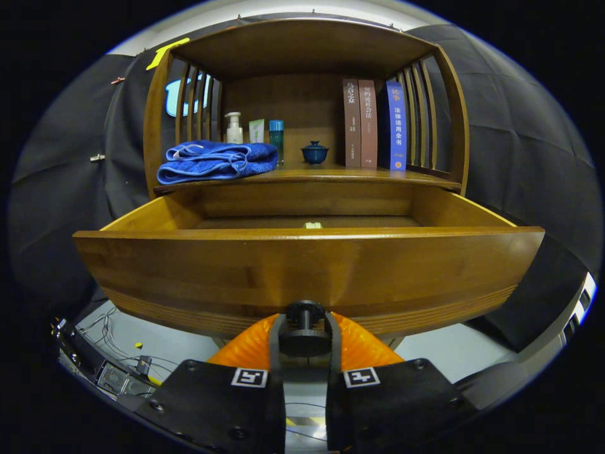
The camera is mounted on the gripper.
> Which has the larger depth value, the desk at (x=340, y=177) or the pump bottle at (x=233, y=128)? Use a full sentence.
Given the desk at (x=340, y=177) and the pump bottle at (x=233, y=128), the farther one from the lens is the pump bottle.
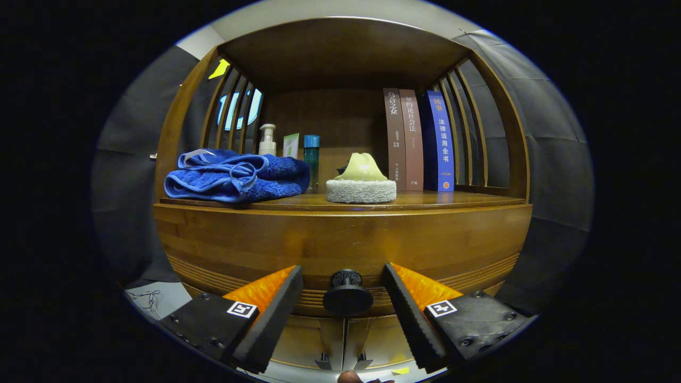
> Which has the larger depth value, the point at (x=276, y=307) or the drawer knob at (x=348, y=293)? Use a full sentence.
Given the point at (x=276, y=307) and the drawer knob at (x=348, y=293), the farther one from the lens is the drawer knob at (x=348, y=293).
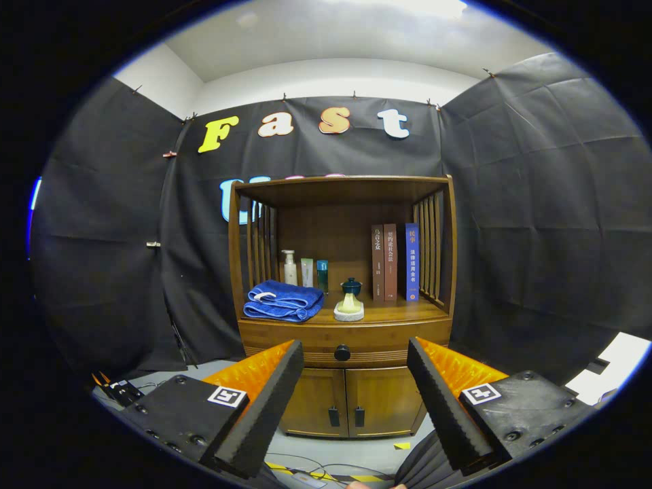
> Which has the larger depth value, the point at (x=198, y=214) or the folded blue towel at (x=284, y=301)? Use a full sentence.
Given the point at (x=198, y=214) and the folded blue towel at (x=284, y=301), the farther one from the lens is the point at (x=198, y=214).
